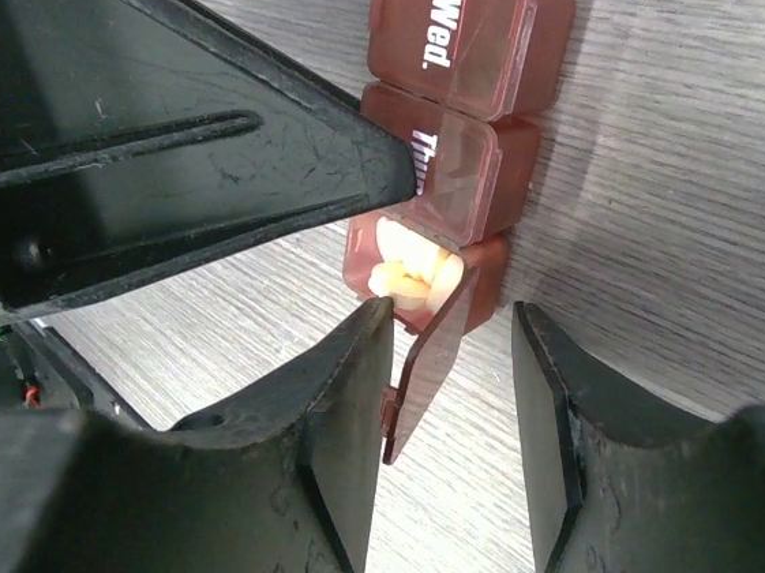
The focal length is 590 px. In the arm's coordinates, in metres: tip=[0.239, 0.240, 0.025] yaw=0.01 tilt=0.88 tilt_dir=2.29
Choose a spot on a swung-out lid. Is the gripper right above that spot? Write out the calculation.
Swung-out lid: pixel (424, 367)
Going straight down, the gripper lands at: (448, 314)
Gap right in the image ~ 0.011 m (measured parallel to the ground, though from here the point appears left of the landing spot)
Gap up in the image ~ -0.003 m
Image right, in the arm's axes = (cos(yaw), sin(yaw)) = (cos(0.01), sin(0.01)) = (1.000, 0.010)
Image up, in the arm's axes = (-sin(yaw), cos(yaw)) = (-0.010, 1.000)
Move = gap right * image right + gap up * image up = 0.011 * (1.000, 0.010) + (-0.003) * (-0.010, 1.000) = (0.011, -0.003) m
New position = tip + move = (0.239, 0.240) + (0.011, -0.003) = (0.250, 0.237) m
Length of the move = sqrt(0.011**2 + (-0.003)**2) = 0.011 m
Lined up (within 0.02 m)? 0.011 < 0.02, so yes
